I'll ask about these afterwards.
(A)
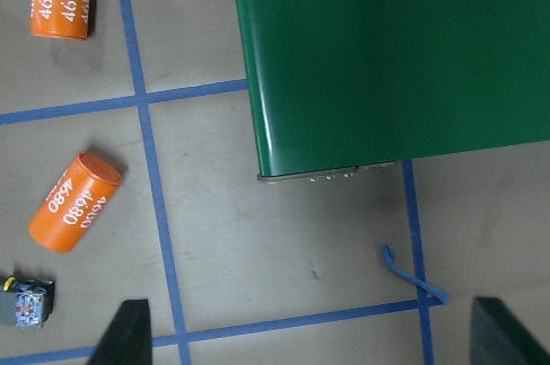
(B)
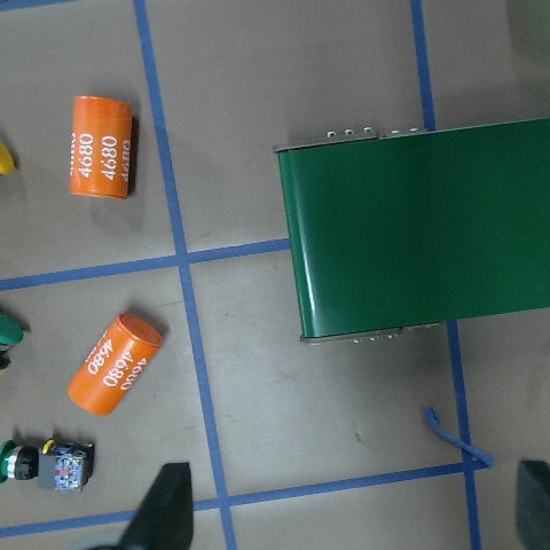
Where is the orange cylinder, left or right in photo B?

Left

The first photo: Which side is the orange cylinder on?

Left

